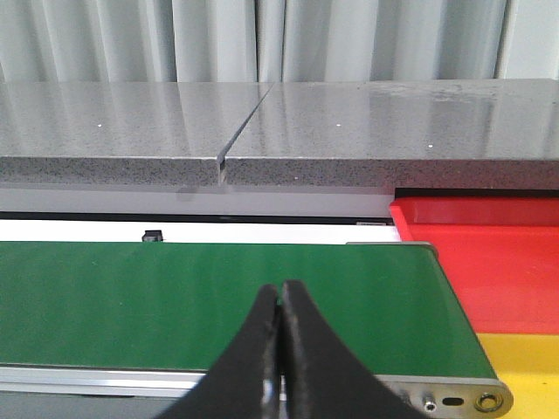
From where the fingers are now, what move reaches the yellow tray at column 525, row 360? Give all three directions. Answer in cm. right by 18.5 cm, down by 16.0 cm and forward by 17.0 cm
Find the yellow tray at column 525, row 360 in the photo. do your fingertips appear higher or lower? higher
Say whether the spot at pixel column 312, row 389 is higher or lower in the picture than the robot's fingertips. lower
